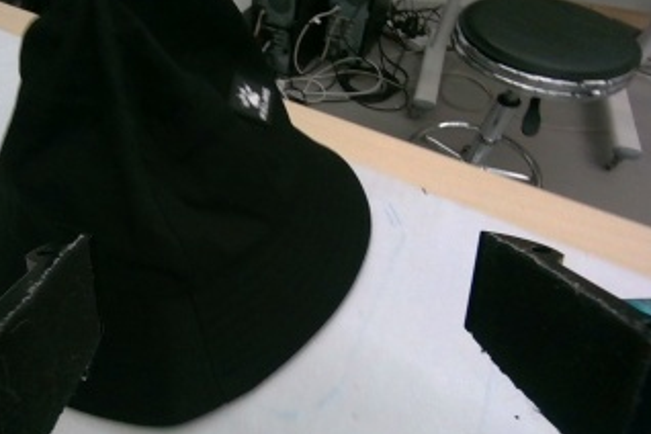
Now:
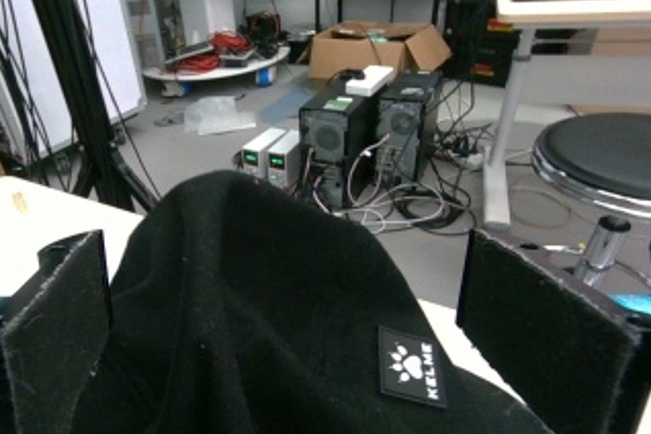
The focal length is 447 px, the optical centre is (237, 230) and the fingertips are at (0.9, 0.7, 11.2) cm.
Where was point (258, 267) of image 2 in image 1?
[143, 2]
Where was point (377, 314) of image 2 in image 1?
[236, 65]
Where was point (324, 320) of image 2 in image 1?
[195, 58]
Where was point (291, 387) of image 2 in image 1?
[151, 55]
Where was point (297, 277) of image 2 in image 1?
[174, 20]
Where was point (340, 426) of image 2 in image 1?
[177, 78]
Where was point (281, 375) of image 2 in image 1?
[146, 49]
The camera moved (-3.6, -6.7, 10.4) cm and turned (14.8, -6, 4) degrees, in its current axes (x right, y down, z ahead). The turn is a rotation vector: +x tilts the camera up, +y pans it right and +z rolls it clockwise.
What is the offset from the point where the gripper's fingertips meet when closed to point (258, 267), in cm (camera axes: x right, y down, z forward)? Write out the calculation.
Same point in image 1: (143, 2)
Lens distortion: small
Without the rotation = (143, 2) rotated by (-14.8, 6, -4) degrees = (187, 140)
Disparity in y = 140 - 267 = -127 px
Pixels from centre = 140 - 230 = -90 px
Depth = (focal length · move down - pixels from centre · move ahead) / disparity = (447 · (-6.7) - (-90) · 10.4) / (-127) = (-2994.9 - (-936)) / (-127) = -2058.9 / (-127) = 16.2 cm
Right of the camera = (x - centre x) · depth / focal length = (258 - 237) · 16.2 / 447 = 0.8 cm
Down from the camera = (y - centre y) · depth / focal length = (267 - 230) · 16.2 / 447 = 1.3 cm
From the fingertips = (right, down, depth) - fingertips = (0.8, 1.3, 16.2) - (0.9, 0.7, 11.2) = (-0.1, 0.6, 5.0) cm
Between the fingers? no
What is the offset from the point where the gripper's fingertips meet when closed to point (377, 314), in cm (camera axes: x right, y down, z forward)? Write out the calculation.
Same point in image 1: (236, 65)
Lens distortion: small
Without the rotation = (236, 65) rotated by (-14.8, 6, -4) degrees = (275, 186)
Disparity in y = 186 - 314 = -128 px
Pixels from centre = 186 - 230 = -44 px
Depth = (focal length · move down - pixels from centre · move ahead) / disparity = (447 · (-6.7) - (-44) · 10.4) / (-128) = (-2994.9 - (-457.6)) / (-128) = -2537.3 / (-128) = 19.8 cm
Right of the camera = (x - centre x) · depth / focal length = (377 - 237) · 19.8 / 447 = 6.2 cm
Down from the camera = (y - centre y) · depth / focal length = (314 - 230) · 19.8 / 447 = 3.7 cm
From the fingertips = (right, down, depth) - fingertips = (6.2, 3.7, 19.8) - (0.9, 0.7, 11.2) = (5.3, 3.0, 8.6) cm
Between the fingers? no
